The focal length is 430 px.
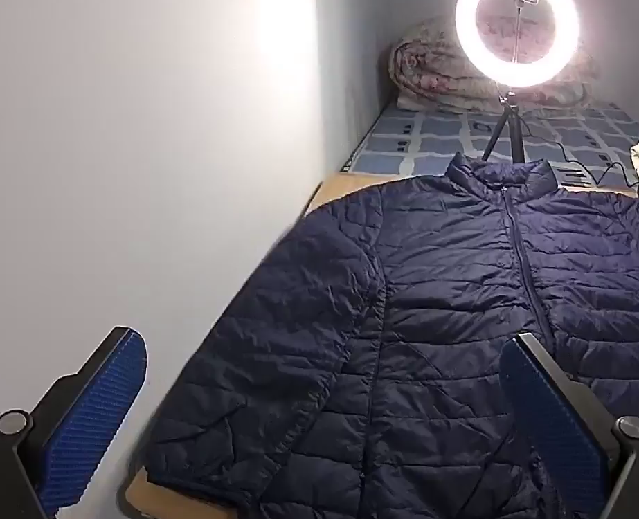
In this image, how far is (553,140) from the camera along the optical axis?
3.553 feet

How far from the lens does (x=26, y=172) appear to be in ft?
0.851

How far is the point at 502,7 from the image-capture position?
2.328 feet

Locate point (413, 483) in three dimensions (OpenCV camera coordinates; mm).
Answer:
(83, 201, 342)

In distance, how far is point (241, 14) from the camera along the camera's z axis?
1.639 ft

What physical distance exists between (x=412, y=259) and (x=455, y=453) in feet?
1.048

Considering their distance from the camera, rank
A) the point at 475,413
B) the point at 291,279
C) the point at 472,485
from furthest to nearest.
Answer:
the point at 291,279, the point at 475,413, the point at 472,485

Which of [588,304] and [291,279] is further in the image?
[291,279]

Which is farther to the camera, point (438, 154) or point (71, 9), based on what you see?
point (438, 154)

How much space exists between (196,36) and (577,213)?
67.9cm

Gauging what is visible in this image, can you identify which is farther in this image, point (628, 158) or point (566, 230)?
point (628, 158)

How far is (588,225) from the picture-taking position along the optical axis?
0.648 metres

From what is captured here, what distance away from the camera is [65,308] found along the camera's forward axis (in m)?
0.315

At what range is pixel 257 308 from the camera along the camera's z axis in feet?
1.848

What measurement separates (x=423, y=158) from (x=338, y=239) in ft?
1.596

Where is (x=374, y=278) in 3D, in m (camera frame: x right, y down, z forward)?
(0.072, 0.025, 0.562)

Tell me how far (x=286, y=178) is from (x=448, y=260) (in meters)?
0.301

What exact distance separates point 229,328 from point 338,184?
436 millimetres

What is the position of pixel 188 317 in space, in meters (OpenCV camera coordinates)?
(-0.154, 0.071, 0.494)

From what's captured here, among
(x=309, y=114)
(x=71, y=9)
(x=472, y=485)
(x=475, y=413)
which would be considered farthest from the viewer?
(x=309, y=114)

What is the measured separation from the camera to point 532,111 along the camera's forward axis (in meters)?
1.234

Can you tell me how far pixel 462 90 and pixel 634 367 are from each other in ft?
3.701

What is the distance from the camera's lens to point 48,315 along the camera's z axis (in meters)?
0.297
